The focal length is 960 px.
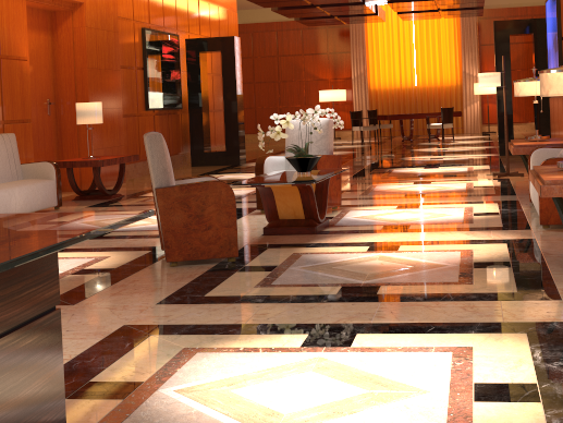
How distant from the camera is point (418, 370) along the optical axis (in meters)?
4.06

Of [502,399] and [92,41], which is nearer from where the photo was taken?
[502,399]

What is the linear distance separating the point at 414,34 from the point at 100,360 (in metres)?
25.7

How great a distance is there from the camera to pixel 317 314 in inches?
205

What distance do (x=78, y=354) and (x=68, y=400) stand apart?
0.73 meters

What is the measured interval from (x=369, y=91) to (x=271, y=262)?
75.4ft

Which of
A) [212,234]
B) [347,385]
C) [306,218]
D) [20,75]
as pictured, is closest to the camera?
[347,385]

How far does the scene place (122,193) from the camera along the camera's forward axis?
13.5 meters

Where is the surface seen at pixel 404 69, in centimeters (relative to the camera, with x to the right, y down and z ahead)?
(376, -434, 2916)

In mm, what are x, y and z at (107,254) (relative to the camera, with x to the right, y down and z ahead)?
(-1382, 335, 7777)

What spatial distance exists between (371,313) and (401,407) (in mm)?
1578

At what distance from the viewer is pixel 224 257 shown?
701 cm

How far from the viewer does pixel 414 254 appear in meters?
7.01

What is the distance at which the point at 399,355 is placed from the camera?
4299mm

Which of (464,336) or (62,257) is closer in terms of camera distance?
(464,336)

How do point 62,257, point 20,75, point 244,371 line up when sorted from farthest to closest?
point 20,75 → point 62,257 → point 244,371

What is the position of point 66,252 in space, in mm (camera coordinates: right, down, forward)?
(-1752, 326, 8015)

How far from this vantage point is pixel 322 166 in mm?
9800

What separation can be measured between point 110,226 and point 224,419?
839mm

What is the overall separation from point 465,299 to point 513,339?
3.05 ft

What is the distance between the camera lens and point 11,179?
11.2 metres

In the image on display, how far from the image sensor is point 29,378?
120 inches
